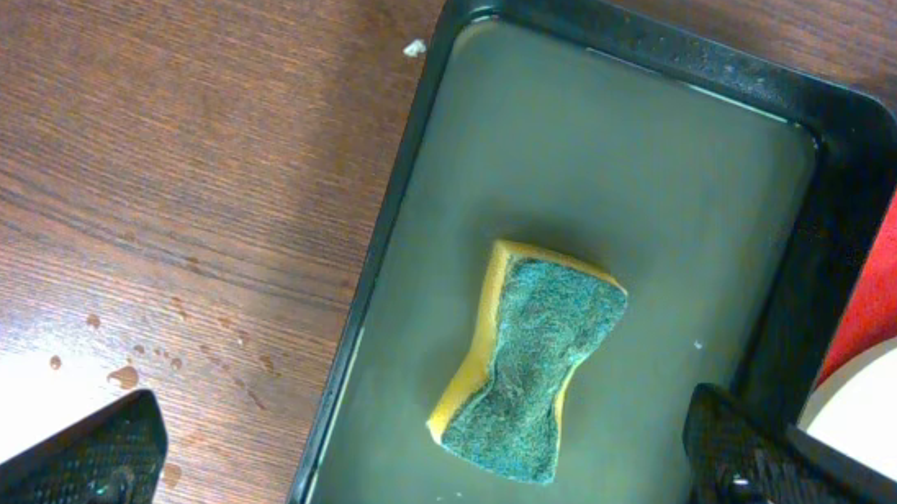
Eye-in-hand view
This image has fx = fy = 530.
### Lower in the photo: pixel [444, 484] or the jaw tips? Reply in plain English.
In the photo, pixel [444, 484] appears lower than the jaw tips.

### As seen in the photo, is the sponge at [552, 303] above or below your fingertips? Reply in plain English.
The sponge at [552, 303] appears above the fingertips in the photo.

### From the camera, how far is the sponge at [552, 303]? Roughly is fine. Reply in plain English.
The depth is 22 cm.

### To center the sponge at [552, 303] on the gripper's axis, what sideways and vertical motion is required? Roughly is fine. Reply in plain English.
Shift 5 cm to the right and 5 cm down.

